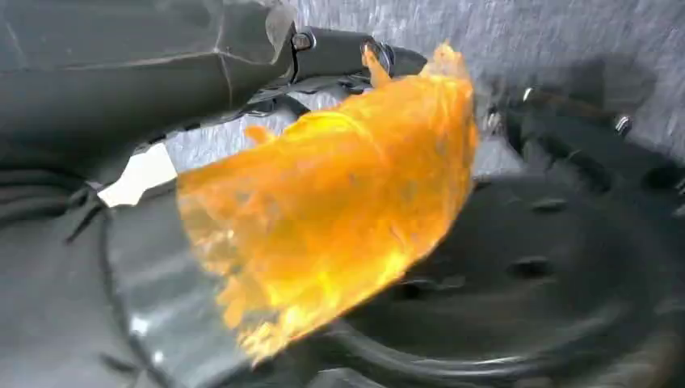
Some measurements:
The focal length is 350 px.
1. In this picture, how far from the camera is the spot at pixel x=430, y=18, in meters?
0.610 m
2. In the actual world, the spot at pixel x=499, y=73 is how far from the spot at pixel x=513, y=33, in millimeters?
64 mm
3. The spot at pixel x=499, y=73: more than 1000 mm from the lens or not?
no
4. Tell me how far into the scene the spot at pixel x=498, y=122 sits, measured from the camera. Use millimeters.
528 mm
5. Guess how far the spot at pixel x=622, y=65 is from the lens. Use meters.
0.497 m
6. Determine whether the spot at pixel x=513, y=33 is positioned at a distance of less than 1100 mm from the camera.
yes
